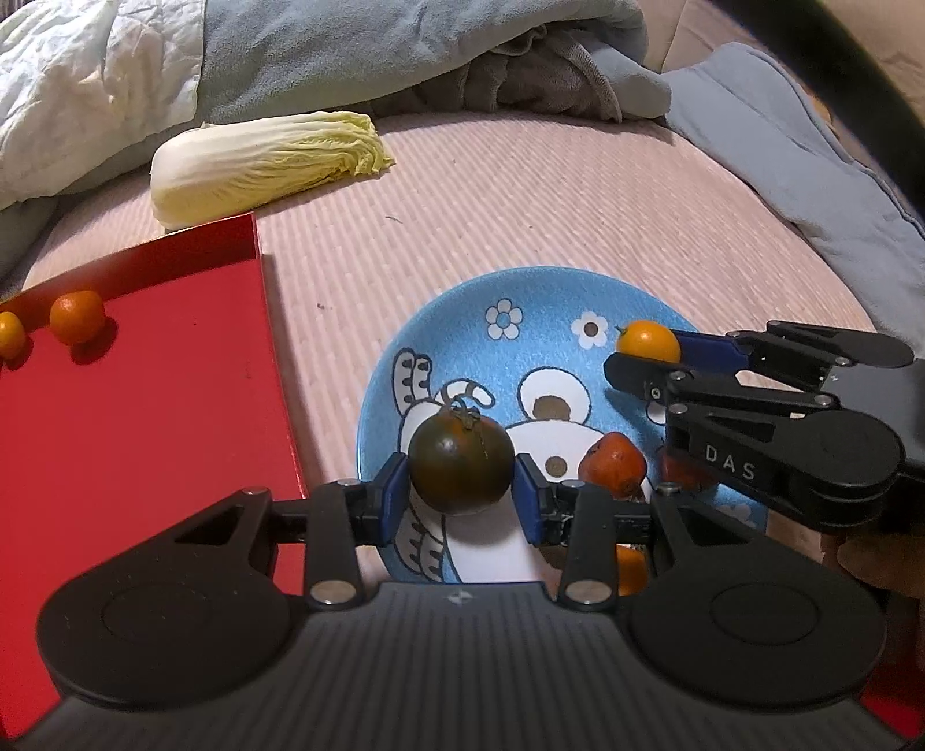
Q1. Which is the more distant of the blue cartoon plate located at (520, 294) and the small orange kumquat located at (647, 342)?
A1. The blue cartoon plate, it's more distant.

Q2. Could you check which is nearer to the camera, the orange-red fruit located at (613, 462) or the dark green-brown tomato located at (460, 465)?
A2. The dark green-brown tomato is closer to the camera.

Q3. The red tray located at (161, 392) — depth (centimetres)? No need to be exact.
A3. Around 19 cm.

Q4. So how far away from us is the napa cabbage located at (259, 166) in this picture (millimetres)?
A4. I'd say 276 mm.

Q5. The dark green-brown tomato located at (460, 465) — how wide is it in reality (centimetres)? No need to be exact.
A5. My estimate is 4 cm.

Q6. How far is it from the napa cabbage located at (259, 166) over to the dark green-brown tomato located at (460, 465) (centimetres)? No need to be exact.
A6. I get 27 cm.

